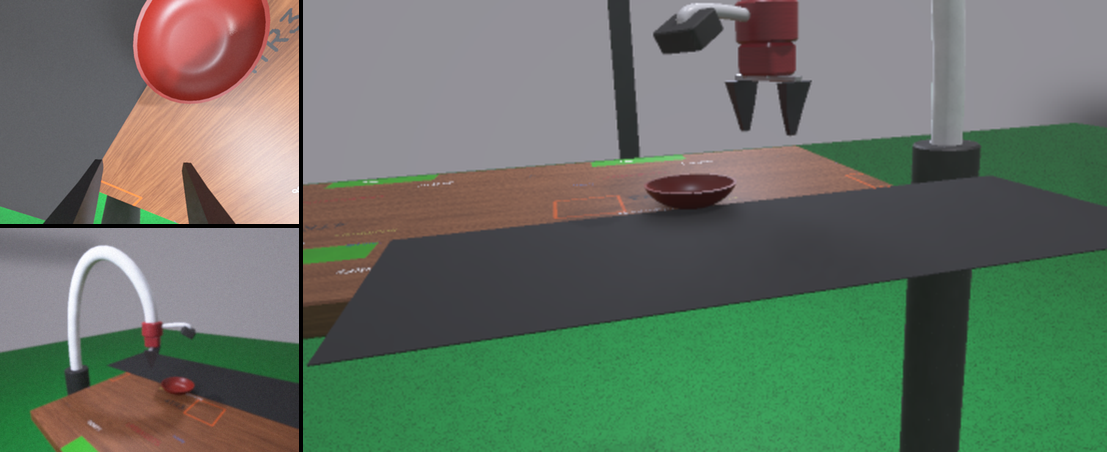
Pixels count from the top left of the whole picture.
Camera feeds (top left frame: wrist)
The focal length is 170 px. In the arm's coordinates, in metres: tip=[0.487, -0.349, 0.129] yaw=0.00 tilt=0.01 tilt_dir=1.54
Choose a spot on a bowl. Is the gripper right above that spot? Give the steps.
Bowl: pixel (199, 46)
Spot straight below the gripper: (143, 116)
Offset right in the picture ≈ 0.048 m
Offset up in the picture ≈ 0.078 m
Picture right, in the arm's axes = (cos(yaw), sin(yaw)) = (cos(0.00), sin(0.00)) = (1.000, 0.000)
Picture up, in the arm's axes = (-sin(yaw), cos(yaw)) = (0.000, 1.000)
Move = offset right × picture right + offset up × picture up = 0.048 × (1.000, 0.000) + 0.078 × (0.000, 1.000) = (0.048, 0.078) m
Target = tip + move = (0.487, -0.349) + (0.048, 0.078) = (0.535, -0.271) m
Distance to move = √(0.048² + 0.078²) = 0.092 m
Lined up (within 0.02 m)? 0.092 ≥ 0.02, so no
